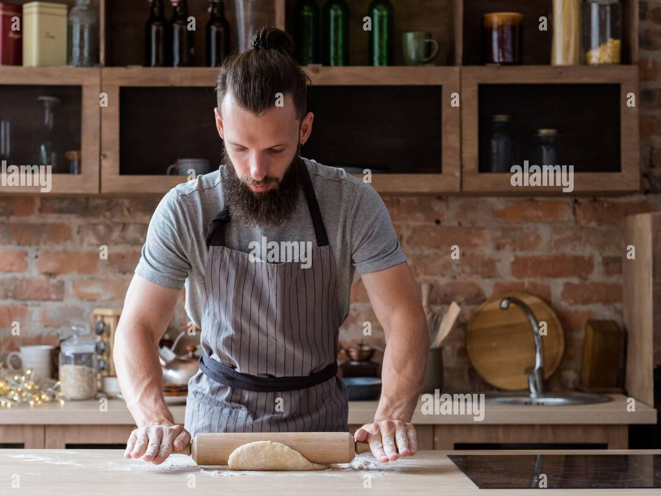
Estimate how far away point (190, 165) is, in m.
2.863
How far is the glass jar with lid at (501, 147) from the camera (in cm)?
286.1
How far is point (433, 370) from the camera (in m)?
2.928
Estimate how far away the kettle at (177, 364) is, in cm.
276.4
